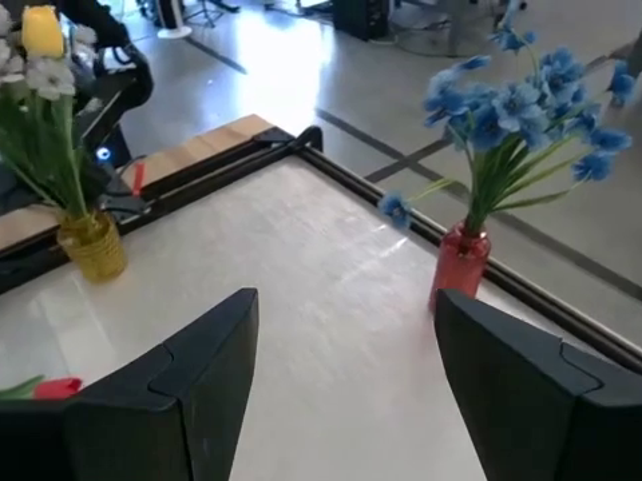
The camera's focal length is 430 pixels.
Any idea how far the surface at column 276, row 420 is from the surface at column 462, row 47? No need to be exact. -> 3337 millimetres
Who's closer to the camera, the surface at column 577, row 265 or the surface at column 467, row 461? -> The surface at column 467, row 461
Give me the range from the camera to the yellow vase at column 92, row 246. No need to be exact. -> 554 millimetres
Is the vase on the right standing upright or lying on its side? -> It is standing upright.
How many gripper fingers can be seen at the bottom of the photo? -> Two gripper fingers can be seen.
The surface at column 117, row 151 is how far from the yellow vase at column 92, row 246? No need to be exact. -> 1792 millimetres
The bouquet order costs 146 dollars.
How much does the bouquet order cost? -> The bouquet order costs 146 dollars.
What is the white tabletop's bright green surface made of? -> The tabletop surface isn't bright green; it is whitish, and its material can't be told for sure.
